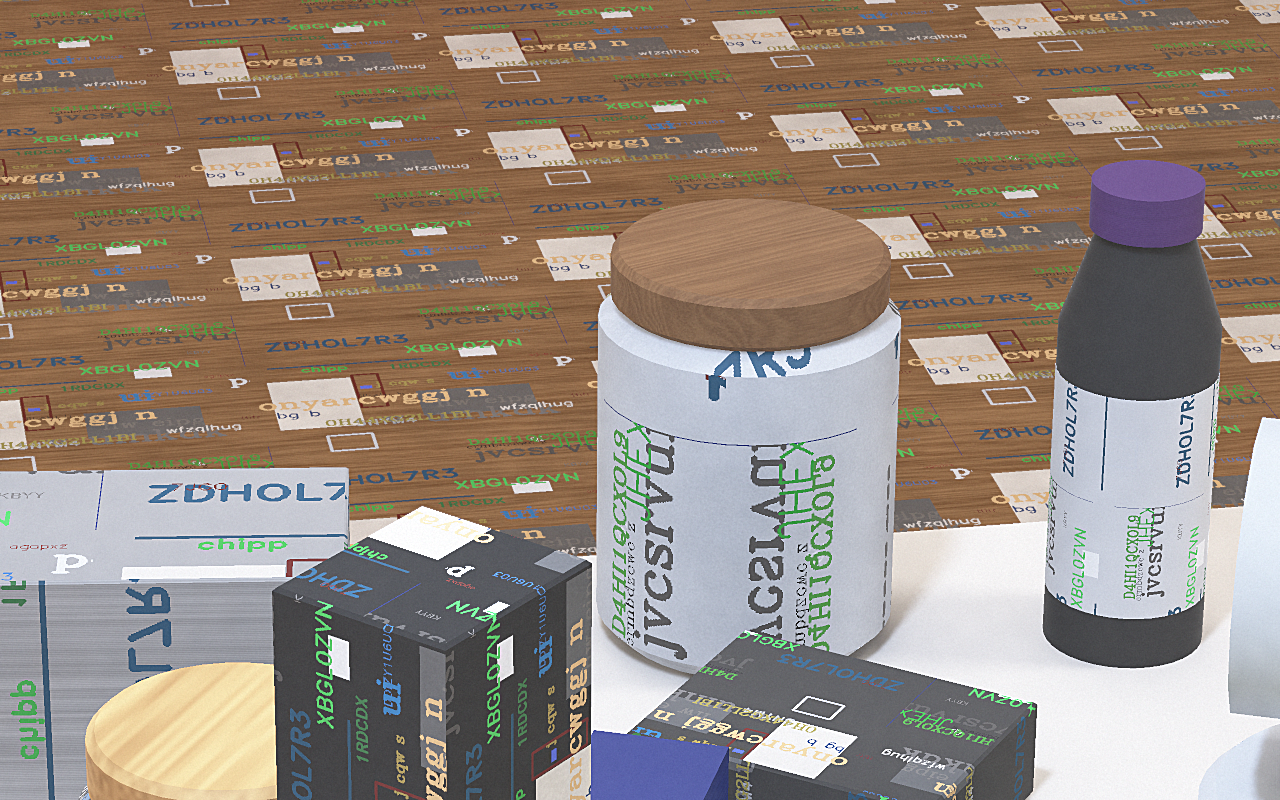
| viewer distance to the jar @ (746, 430) | 1.2 m |
| the surface at (445, 88) to the bottle @ (1134, 426) dist | 2.3 m |
| viewer distance to the bottle @ (1134, 426) | 1.2 m |
| lens-to-surface at (1174, 427) distance | 1.2 m |
| the surface at (159, 52) z-depth | 3.6 m |
| the surface at (1041, 438) depth | 2.9 m |
